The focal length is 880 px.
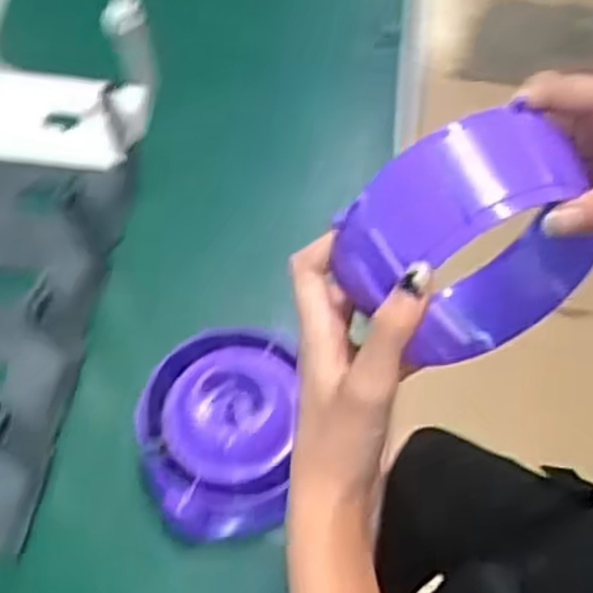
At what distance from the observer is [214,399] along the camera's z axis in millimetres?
615

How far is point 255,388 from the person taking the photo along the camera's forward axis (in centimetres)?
61.1

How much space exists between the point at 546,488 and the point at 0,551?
426 mm

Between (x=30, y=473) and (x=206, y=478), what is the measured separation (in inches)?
5.24

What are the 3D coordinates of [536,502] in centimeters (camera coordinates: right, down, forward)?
(19.0, 16.3, 69.7)

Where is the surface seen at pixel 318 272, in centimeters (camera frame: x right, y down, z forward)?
(1.0, -1.1, 42.1)

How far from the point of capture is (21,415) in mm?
613

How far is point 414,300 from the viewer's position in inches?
14.45

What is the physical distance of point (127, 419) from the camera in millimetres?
718

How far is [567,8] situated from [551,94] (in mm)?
1682

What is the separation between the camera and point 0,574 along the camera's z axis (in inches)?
23.14

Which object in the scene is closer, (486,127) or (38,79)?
(486,127)

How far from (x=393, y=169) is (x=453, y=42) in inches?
62.58

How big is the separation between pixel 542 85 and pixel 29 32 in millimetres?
629

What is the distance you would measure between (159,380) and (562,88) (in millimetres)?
347

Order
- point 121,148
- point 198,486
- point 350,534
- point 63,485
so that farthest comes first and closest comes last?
point 121,148, point 63,485, point 198,486, point 350,534

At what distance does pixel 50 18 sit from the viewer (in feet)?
2.888

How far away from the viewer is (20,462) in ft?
2.027

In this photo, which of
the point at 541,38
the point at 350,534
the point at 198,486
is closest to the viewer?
the point at 350,534

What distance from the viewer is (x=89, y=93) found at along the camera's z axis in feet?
2.651

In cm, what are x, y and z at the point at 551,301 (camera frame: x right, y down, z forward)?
(13.1, 0.3, 45.9)

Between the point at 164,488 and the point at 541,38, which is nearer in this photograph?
the point at 164,488

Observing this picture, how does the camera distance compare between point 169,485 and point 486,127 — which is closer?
point 486,127
